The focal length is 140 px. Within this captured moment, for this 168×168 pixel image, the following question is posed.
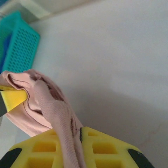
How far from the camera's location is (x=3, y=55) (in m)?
0.567

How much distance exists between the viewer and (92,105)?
0.295m

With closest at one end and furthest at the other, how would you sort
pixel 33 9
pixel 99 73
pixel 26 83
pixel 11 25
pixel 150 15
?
pixel 26 83
pixel 150 15
pixel 99 73
pixel 33 9
pixel 11 25

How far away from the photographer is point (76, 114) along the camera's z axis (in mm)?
319

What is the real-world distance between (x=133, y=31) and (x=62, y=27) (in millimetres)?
238

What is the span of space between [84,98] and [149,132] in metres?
0.143

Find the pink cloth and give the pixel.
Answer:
(63, 122)

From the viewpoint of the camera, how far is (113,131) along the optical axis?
25.3 centimetres

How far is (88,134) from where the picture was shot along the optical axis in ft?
0.257

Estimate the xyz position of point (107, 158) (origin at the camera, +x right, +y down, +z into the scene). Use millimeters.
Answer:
(10, 32, 59)

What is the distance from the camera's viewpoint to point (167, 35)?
0.736ft

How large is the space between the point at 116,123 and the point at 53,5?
38.9 centimetres

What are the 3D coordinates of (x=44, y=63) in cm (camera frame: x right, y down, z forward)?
(-13.3, -6.8, 45.7)

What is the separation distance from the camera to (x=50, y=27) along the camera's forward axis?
1.559ft

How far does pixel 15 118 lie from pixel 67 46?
0.245 meters

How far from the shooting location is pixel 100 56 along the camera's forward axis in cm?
30.3

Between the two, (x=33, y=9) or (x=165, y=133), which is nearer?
(x=165, y=133)

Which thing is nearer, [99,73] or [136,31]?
[136,31]
